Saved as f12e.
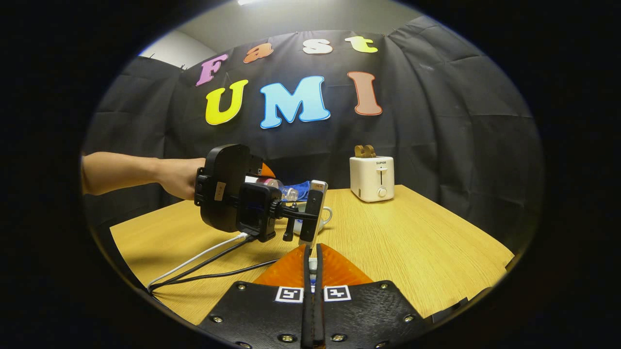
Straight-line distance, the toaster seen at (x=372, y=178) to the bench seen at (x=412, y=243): 0.281 m.
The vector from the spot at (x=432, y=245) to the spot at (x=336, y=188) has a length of 0.559 m.
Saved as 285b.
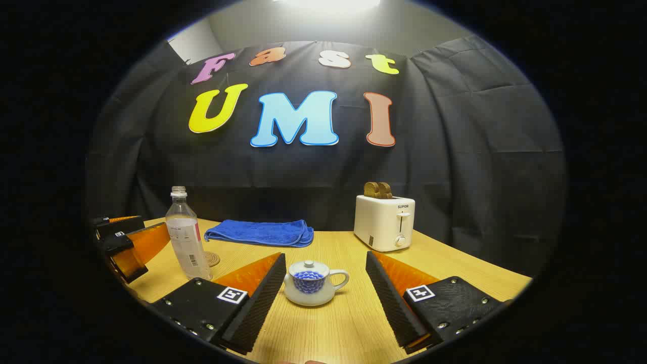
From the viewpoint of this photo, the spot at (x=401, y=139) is 0.666 m away.
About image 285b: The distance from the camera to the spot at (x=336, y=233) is 0.581 m.
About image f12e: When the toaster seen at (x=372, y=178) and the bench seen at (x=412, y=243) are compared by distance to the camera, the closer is the bench.
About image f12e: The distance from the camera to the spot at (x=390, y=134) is 0.686 m.
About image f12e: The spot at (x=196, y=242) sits 0.270 m from the camera.
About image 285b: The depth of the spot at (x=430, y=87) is 0.625 m.
